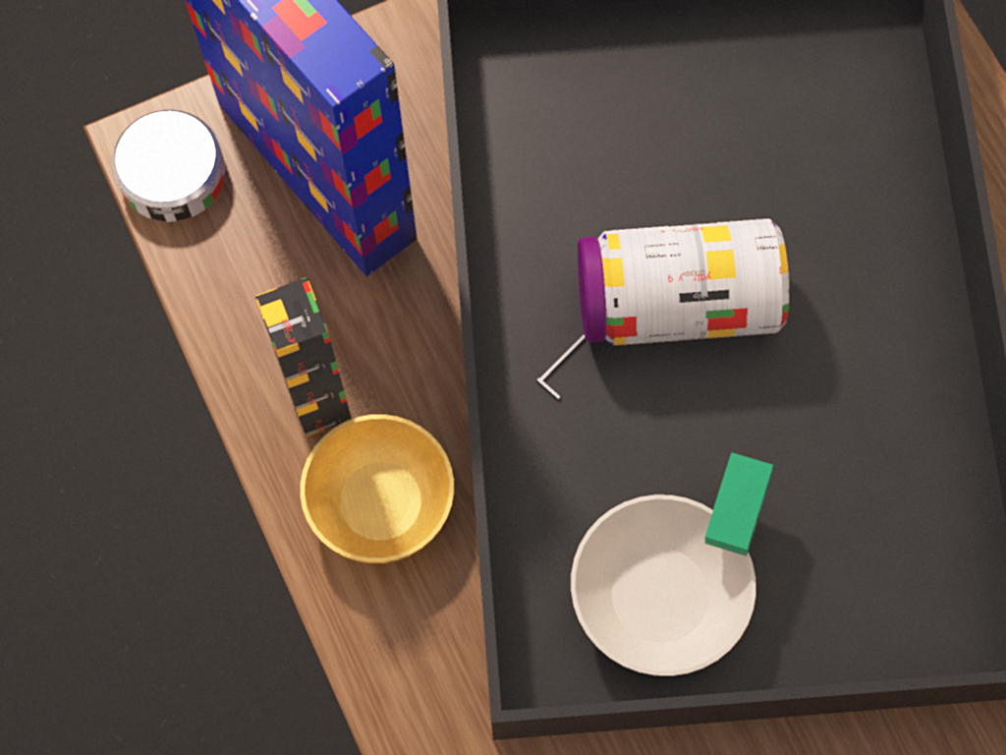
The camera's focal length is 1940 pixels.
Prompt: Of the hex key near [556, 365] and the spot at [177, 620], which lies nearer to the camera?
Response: the hex key near [556, 365]

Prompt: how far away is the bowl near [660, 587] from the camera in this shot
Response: 1.43 m

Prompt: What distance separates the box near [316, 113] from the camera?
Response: 1.30 m

